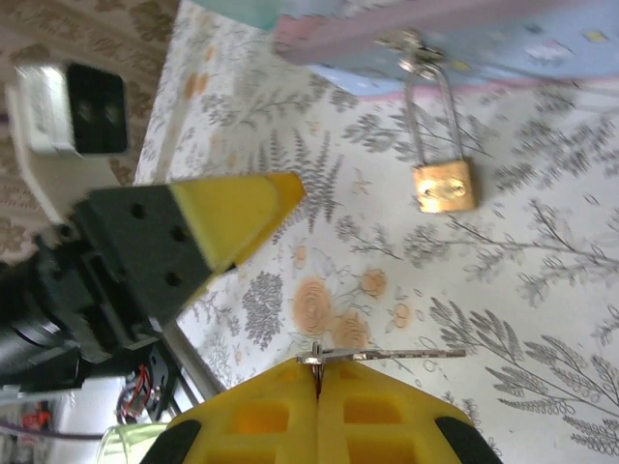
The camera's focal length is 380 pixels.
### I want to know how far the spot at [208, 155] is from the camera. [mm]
436 mm

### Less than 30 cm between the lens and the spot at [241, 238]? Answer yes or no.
yes

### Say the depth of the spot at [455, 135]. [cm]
20.6 cm

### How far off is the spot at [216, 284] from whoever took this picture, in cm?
37.6 cm

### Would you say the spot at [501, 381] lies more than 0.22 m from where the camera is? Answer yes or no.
no

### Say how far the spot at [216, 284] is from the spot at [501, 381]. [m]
0.275 m

